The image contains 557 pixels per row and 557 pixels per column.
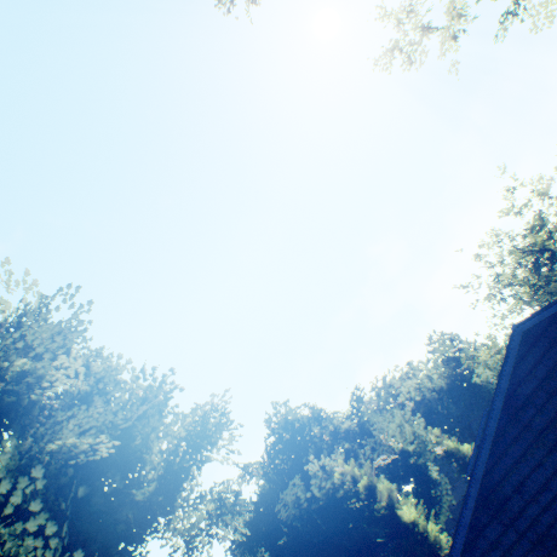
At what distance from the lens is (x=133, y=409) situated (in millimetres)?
28416

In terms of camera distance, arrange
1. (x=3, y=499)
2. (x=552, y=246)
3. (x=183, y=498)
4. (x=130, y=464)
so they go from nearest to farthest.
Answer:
(x=3, y=499) < (x=130, y=464) < (x=183, y=498) < (x=552, y=246)

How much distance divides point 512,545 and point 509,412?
2787 mm

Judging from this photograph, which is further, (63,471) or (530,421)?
(63,471)

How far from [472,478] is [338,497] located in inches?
1343

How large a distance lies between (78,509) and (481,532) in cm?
2432

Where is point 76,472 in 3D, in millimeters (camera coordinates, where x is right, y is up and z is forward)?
(-11954, -11493, 21059)

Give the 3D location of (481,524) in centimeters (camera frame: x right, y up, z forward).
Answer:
(451, -562, 902)

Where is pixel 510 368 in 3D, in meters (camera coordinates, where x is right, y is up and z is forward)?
(5.20, -2.11, 9.36)

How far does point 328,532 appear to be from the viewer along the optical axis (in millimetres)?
39202

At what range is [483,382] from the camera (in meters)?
82.1

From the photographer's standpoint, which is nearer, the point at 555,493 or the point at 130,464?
the point at 555,493

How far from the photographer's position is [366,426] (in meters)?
53.5

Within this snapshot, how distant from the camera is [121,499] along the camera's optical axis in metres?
22.0

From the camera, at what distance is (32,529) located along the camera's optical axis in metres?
12.8

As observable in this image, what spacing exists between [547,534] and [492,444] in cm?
186

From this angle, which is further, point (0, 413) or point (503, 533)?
point (0, 413)

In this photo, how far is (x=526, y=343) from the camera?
984 cm

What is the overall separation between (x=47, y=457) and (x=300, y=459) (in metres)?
36.6

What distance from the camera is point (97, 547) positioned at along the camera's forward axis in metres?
19.9

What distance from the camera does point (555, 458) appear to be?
8.83 metres

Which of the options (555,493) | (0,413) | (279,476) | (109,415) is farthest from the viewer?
(279,476)

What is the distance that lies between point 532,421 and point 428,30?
16.1 metres
